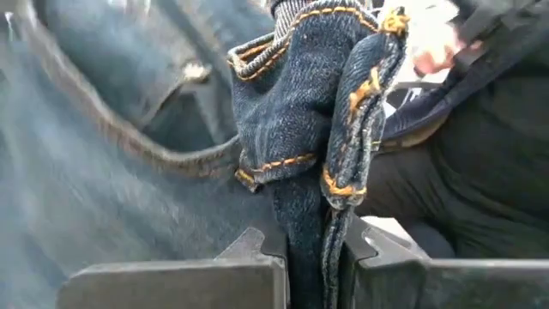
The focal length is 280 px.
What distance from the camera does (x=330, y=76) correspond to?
0.072m

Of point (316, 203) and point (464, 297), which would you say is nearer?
point (464, 297)

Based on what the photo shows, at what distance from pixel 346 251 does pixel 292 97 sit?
4.1cm

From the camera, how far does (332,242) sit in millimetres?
71

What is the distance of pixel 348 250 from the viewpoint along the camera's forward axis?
0.210 feet

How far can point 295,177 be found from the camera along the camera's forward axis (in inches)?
2.94

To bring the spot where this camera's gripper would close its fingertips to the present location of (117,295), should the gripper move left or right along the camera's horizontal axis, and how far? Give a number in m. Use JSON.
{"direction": "left", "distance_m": 0.031}

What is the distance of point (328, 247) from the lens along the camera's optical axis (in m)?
0.071

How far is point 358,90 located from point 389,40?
0.043 ft

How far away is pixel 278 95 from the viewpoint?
78mm

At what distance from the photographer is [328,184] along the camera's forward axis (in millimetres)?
69

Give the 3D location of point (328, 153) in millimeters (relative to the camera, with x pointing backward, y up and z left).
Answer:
(-71, 1, -13)

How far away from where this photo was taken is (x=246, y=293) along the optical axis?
1.41 inches

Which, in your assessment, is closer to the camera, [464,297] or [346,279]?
[464,297]

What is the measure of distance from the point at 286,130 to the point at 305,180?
14 mm

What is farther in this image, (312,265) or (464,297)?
(312,265)

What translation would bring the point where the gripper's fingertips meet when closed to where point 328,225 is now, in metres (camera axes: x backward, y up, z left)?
(0.038, 0.002, -0.003)

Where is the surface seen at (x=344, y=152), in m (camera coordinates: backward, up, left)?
(-0.067, 0.001, -0.016)

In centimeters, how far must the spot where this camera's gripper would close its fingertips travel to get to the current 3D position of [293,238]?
3.6

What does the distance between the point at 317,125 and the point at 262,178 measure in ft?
0.068

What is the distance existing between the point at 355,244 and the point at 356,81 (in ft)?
0.126

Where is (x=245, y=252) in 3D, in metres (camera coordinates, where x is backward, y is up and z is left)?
(-0.062, -0.021, 0.007)

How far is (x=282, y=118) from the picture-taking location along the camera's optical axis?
74 millimetres

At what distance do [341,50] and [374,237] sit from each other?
0.159ft
